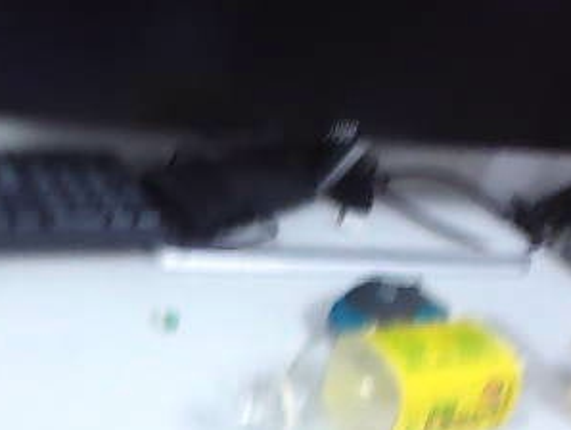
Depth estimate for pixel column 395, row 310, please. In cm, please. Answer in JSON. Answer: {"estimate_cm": 53.8}
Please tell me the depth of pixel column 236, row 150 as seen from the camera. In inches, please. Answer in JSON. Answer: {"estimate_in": 27.9}
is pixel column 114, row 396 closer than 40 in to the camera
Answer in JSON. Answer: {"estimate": true}
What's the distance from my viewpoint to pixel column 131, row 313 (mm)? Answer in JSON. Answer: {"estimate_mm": 520}
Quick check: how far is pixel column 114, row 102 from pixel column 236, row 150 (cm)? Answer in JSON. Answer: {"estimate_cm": 16.3}
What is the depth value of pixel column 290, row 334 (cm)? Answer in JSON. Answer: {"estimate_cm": 54.4}
